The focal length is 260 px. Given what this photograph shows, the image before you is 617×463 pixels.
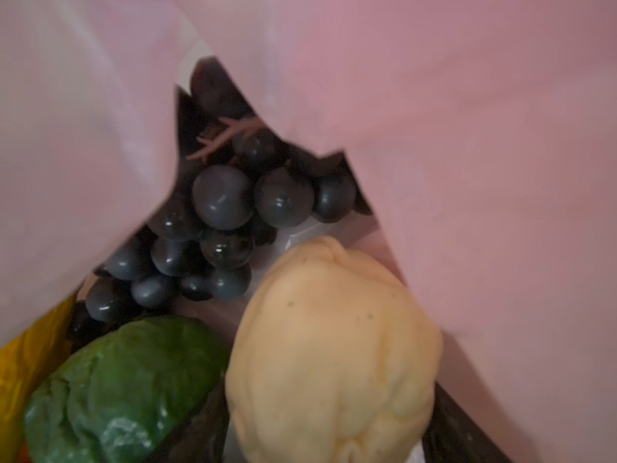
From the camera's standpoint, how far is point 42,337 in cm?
10.8

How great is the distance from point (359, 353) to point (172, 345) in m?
0.073

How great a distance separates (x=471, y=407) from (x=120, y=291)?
0.156 meters

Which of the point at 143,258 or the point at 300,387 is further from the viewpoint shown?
the point at 143,258

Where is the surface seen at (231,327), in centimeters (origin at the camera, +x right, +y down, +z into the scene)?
(-3.8, 4.5, 13.1)

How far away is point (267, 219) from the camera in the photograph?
0.264 feet

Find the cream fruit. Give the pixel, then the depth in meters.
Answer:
[334,340], 0.065 meters

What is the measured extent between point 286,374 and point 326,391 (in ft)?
0.035

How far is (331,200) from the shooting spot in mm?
86

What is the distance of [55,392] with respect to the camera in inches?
3.63

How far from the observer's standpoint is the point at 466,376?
0.101 meters

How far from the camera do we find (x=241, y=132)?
83 millimetres

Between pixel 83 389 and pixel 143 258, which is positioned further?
pixel 143 258

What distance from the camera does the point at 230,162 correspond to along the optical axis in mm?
87

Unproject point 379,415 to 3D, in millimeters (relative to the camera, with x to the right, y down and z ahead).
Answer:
(18, 44, 63)

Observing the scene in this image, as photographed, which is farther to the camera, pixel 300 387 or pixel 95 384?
pixel 95 384

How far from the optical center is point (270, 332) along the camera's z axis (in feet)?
0.228
